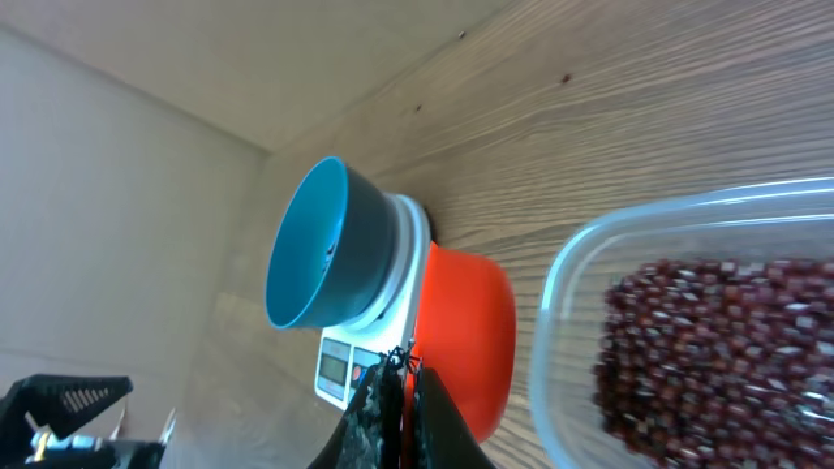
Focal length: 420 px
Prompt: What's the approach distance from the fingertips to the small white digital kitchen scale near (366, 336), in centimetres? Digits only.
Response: 25.3

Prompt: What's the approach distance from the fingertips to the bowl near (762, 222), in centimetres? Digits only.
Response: 6.4

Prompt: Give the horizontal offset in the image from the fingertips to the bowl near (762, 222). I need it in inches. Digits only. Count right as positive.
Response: 4.8

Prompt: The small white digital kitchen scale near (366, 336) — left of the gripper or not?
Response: yes

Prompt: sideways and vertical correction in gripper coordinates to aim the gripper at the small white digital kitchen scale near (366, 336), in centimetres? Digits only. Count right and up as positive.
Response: (-4.6, -18.7)

